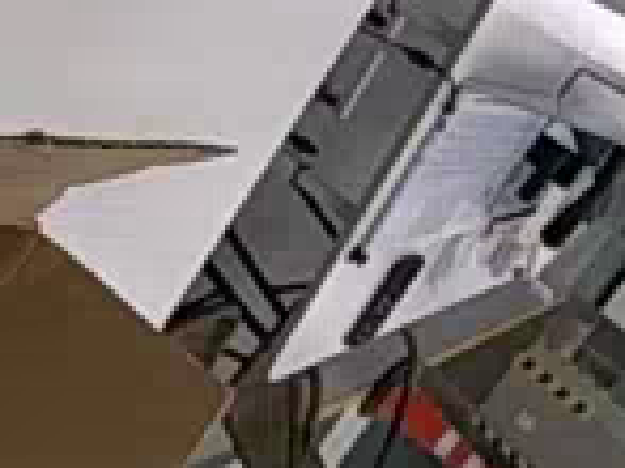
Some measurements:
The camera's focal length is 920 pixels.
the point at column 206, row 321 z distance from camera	163 cm.
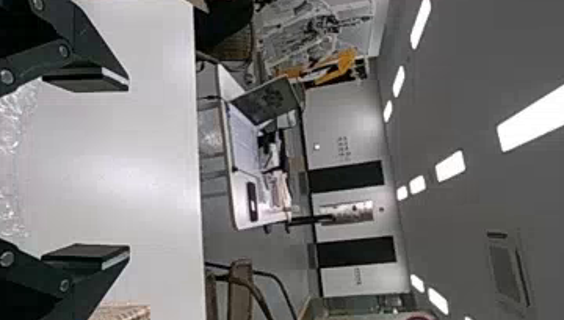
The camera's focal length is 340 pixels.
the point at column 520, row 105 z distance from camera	304 cm.
